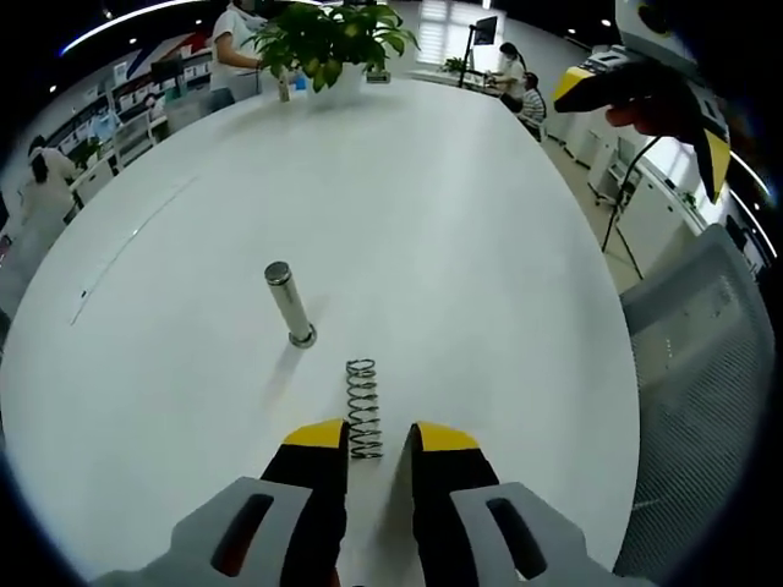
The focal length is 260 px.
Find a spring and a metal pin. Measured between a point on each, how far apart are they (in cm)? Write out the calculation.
Spring: at (361, 405), depth ≈ 12.8 cm
Metal pin: at (290, 305), depth ≈ 11.7 cm
Gap in the image plane ≈ 6.2 cm
Depth gap = 12.8 − 11.7 = 1.1 cm
Total distance = √(gap in the image plane² + depth gap²) = √(6.2² + 1.1²) = 6.3 cm
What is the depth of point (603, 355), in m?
0.149
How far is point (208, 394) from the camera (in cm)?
12.2
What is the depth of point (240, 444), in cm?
10.8
